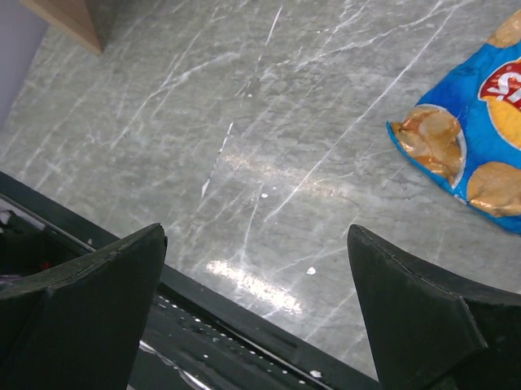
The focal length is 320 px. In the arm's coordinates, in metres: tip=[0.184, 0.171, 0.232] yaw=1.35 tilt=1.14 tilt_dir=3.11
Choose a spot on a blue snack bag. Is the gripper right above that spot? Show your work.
Blue snack bag: at (460, 134)
Spot straight below the gripper: (340, 254)
Gap right in the image ≈ 0.125 m
Gap up in the image ≈ 0.110 m
Image right, in the arm's axes = (cos(yaw), sin(yaw)) = (cos(1.35), sin(1.35)) = (0.219, 0.976)
Image up, in the arm's axes = (-sin(yaw), cos(yaw)) = (-0.976, 0.219)
Move = gap right × image right + gap up × image up = 0.125 × (0.219, 0.976) + 0.110 × (-0.976, 0.219) = (-0.080, 0.146) m
Goal = tip + move = (0.184, 0.171) + (-0.080, 0.146) = (0.104, 0.317) m
Distance to move = √((-0.080)² + 0.146²) = 0.166 m
Lined up (within 0.02 m)? 0.166 ≥ 0.02, so no
